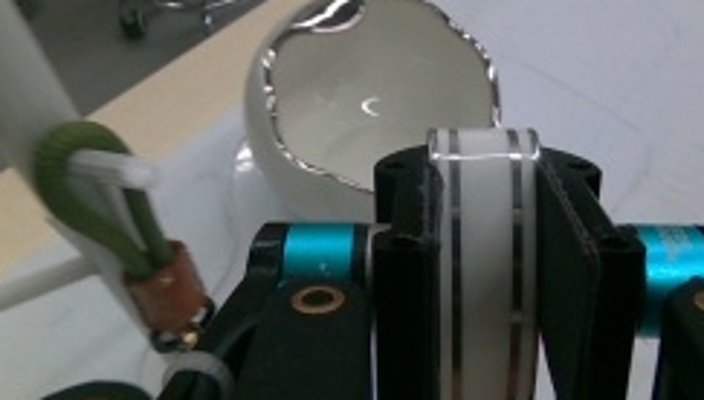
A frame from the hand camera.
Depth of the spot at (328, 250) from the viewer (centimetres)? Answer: 8.4 cm
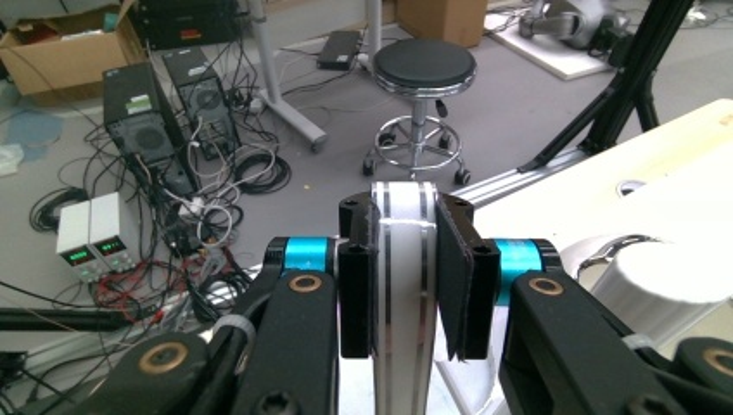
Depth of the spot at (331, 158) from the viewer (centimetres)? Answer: 153.2 cm
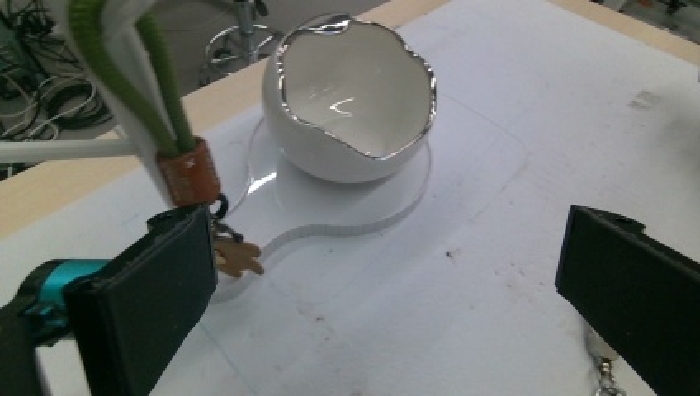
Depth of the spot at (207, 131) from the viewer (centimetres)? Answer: 34.7 cm
